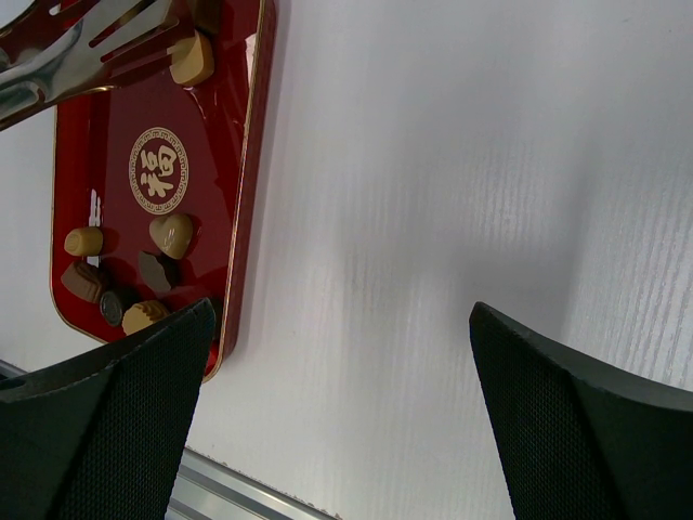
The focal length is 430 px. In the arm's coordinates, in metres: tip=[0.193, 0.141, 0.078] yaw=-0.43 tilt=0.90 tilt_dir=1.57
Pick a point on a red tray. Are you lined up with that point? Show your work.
Red tray: at (210, 121)
Spot straight below the gripper: (404, 287)
Error right in the picture ~ -0.121 m
Error up in the picture ~ 0.091 m
Picture right, in the arm's axes = (cos(yaw), sin(yaw)) = (cos(-0.43), sin(-0.43)) = (0.909, -0.417)
Picture up, in the arm's axes = (-sin(yaw), cos(yaw)) = (0.417, 0.909)
Move = error right * picture right + error up * picture up = -0.121 * (0.909, -0.417) + 0.091 * (0.417, 0.909) = (-0.072, 0.133) m
Target = tip + move = (0.193, 0.141) + (-0.072, 0.133) = (0.121, 0.274) m
Distance to move = sqrt((-0.072)**2 + 0.133**2) = 0.151 m
Lined up (within 0.02 m)? 0.151 >= 0.02, so no
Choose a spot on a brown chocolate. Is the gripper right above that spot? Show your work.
Brown chocolate: at (88, 282)
Spot straight below the gripper: (404, 287)
Error right in the picture ~ -0.221 m
Error up in the picture ~ -0.010 m
Picture right, in the arm's axes = (cos(yaw), sin(yaw)) = (cos(-0.43), sin(-0.43)) = (0.909, -0.417)
Picture up, in the arm's axes = (-sin(yaw), cos(yaw)) = (0.417, 0.909)
Move = error right * picture right + error up * picture up = -0.221 * (0.909, -0.417) + (-0.010) * (0.417, 0.909) = (-0.205, 0.083) m
Target = tip + move = (0.193, 0.141) + (-0.205, 0.083) = (-0.012, 0.224) m
Distance to move = sqrt((-0.205)**2 + 0.083**2) = 0.221 m
Lined up (within 0.02 m)? 0.221 >= 0.02, so no
